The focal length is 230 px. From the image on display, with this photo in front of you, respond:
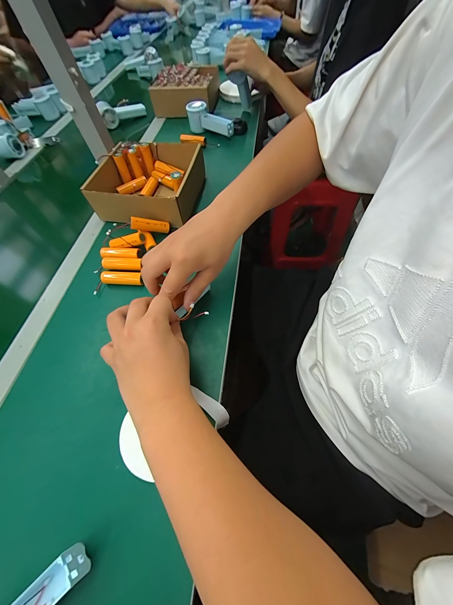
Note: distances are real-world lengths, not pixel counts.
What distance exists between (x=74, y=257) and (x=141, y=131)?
2.023 ft

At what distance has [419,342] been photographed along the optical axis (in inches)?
8.90

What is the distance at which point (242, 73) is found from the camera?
1.986 ft

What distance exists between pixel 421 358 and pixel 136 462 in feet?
1.046

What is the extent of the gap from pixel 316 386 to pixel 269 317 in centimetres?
21.3

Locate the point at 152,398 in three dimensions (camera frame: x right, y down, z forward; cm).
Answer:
(-6.8, 8.8, 20.8)

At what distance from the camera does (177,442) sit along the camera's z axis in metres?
0.186

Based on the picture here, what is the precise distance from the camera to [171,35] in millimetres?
1290

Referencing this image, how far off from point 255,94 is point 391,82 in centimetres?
68.9

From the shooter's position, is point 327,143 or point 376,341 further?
point 327,143

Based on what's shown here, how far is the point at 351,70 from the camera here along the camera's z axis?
11.63 inches

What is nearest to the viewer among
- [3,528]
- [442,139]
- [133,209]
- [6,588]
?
[442,139]

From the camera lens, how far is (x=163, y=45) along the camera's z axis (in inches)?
54.00

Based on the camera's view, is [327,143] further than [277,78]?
No

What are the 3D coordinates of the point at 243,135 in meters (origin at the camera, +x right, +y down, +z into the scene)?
(0.047, -0.472, 0.641)

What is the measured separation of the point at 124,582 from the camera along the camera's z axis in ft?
0.737

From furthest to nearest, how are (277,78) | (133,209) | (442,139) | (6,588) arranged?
(277,78) → (133,209) → (6,588) → (442,139)

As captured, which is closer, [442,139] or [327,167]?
[442,139]

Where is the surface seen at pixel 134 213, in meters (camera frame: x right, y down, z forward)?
(-0.181, -0.176, 0.445)

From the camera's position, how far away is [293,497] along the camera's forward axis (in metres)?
0.378

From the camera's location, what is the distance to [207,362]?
0.319 metres

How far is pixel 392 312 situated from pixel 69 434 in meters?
0.437

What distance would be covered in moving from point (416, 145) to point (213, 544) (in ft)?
1.224
